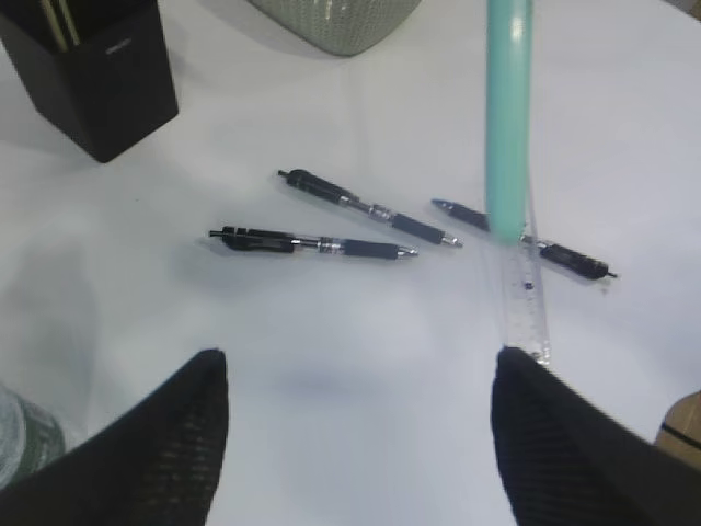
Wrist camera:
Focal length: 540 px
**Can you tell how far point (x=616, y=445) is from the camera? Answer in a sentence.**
It's roughly 3.2 inches from the lens.

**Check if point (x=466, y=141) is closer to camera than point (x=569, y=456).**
No

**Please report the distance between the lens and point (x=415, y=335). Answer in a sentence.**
I'd say 14.2 inches.

